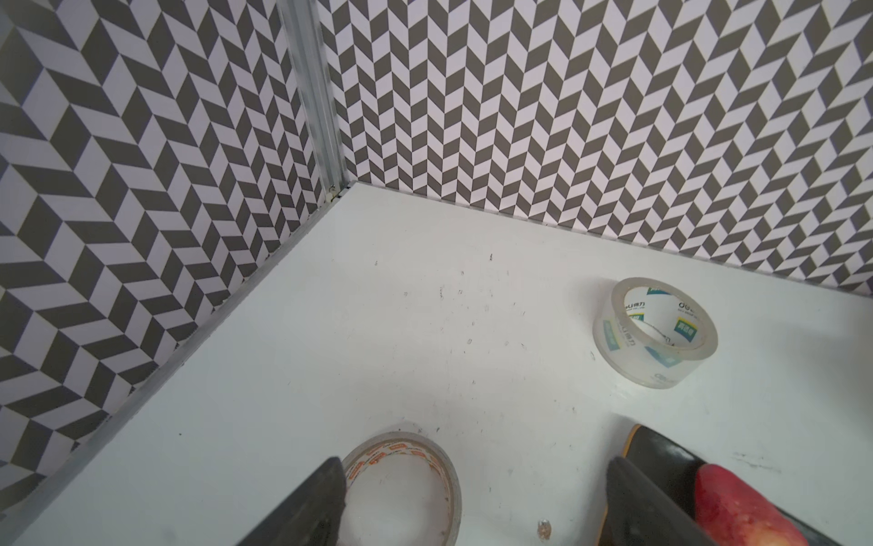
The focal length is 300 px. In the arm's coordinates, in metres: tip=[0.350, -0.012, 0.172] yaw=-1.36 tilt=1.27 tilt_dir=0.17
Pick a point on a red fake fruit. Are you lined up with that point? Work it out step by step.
Red fake fruit: pixel (737, 511)
Spot straight below the gripper: below the picture
Gap right in the picture ≈ 0.195 m
Gap up in the picture ≈ 0.019 m
Picture right, in the arm's axes = (cos(yaw), sin(yaw)) = (cos(-1.36), sin(-1.36)) = (0.209, -0.978)
Picture up, in the arm's axes = (-sin(yaw), cos(yaw)) = (0.978, 0.209)
Move = gap right × picture right + gap up × picture up = 0.195 × (0.209, -0.978) + 0.019 × (0.978, 0.209) = (0.059, -0.187) m
New position = tip + move = (0.350, -0.012) + (0.059, -0.187) = (0.409, -0.199) m
Distance to move = √(0.059² + (-0.187)²) = 0.196 m
Lined up (within 0.02 m)? 0.196 ≥ 0.02, so no
